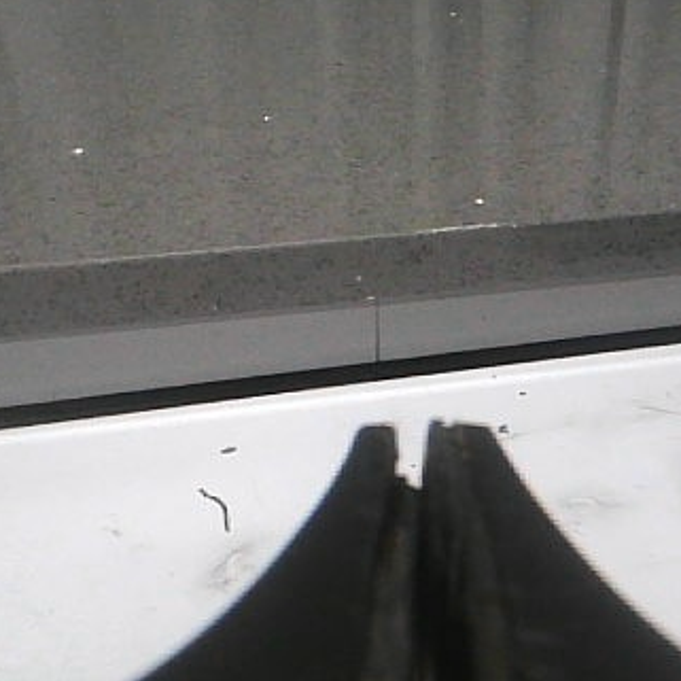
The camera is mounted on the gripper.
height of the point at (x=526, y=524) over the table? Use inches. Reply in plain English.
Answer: The point at (x=526, y=524) is 11.0 in above the table.
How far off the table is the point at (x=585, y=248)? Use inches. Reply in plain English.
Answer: Measured up from the table, the point at (x=585, y=248) is at 2.9 in.
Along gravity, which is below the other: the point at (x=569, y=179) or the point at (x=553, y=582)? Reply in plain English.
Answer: Of the point at (x=569, y=179) and the point at (x=553, y=582), the point at (x=569, y=179) is lower.
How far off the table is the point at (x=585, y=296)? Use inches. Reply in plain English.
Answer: Relative to the table, the height of the point at (x=585, y=296) is 1.5 in.
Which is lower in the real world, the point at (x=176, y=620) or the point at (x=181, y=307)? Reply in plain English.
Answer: Of the point at (x=176, y=620) and the point at (x=181, y=307), the point at (x=176, y=620) is lower.
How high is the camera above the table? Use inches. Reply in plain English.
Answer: The lens's height over the table is 13.6 in.
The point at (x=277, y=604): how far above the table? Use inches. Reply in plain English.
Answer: The point at (x=277, y=604) is 11.2 in above the table.
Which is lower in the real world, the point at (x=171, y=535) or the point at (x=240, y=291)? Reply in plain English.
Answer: The one that's lower is the point at (x=171, y=535).
